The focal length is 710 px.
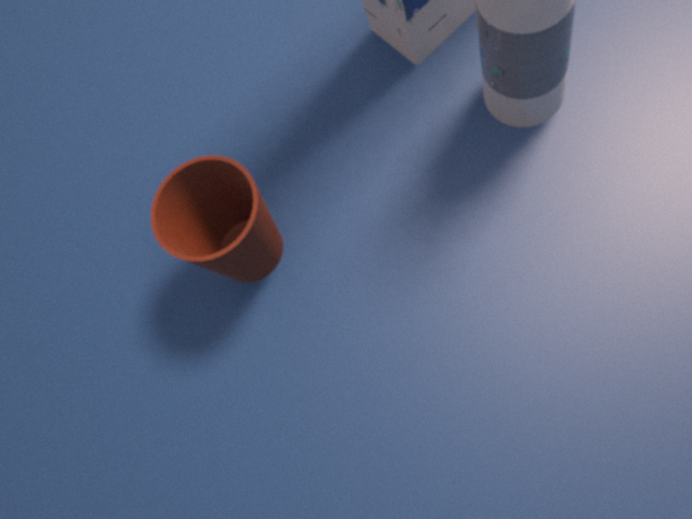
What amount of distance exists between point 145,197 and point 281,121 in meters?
0.126

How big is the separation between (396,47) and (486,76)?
10.2cm

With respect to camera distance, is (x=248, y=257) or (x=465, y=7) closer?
(x=248, y=257)

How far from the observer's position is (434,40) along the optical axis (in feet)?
1.802

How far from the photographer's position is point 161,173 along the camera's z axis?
582mm

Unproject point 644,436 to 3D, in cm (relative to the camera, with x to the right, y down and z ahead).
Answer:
(18.7, 11.1, 43.9)

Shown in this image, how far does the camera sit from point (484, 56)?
1.531 feet

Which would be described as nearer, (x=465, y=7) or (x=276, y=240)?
(x=276, y=240)

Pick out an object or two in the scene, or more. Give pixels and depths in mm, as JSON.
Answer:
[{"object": "cup", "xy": [215, 218], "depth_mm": 528}]

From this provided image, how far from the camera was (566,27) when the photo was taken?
1.399 ft

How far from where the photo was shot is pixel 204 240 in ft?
1.717

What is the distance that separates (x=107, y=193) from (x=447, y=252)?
284mm

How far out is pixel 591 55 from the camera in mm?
528

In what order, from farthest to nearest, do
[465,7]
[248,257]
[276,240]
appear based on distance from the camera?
[465,7] → [276,240] → [248,257]

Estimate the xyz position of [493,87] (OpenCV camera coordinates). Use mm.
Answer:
(102, -120, 489)

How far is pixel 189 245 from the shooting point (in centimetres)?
49.9

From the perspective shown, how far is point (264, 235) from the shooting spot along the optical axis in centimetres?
47.9

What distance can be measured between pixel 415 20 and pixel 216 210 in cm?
20.0
